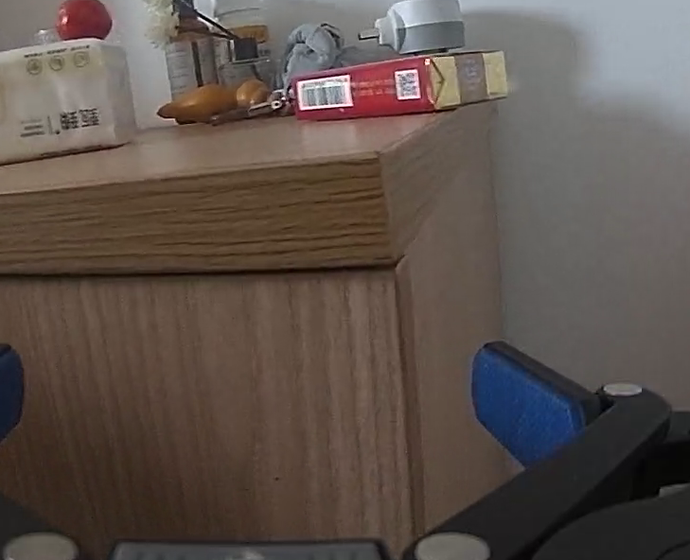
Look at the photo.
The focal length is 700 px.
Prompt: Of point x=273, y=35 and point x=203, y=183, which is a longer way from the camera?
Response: point x=273, y=35

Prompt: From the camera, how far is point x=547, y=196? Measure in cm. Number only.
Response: 60.2

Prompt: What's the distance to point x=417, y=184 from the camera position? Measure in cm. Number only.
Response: 18.7

